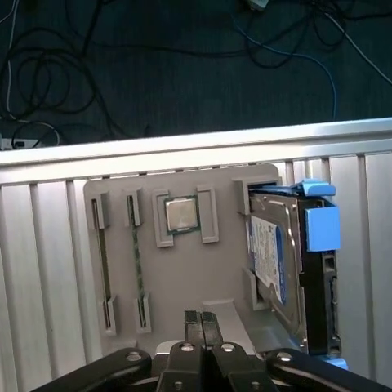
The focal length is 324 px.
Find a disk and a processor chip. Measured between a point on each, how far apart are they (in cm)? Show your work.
Disk: at (274, 259), depth ≈ 25.1 cm
Processor chip: at (181, 213), depth ≈ 33.6 cm
Offset in the image plane ≈ 7.9 cm
Depth offset = 33.6 − 25.1 = 8.5 cm
Straight-line distance = √(offset in the image plane² + depth offset²) = √(7.9² + 8.5²) = 11.6 cm
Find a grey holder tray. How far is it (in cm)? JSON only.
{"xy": [166, 286], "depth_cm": 34.9}
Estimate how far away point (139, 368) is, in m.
0.104
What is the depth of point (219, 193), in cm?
34.4
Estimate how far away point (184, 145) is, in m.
0.351
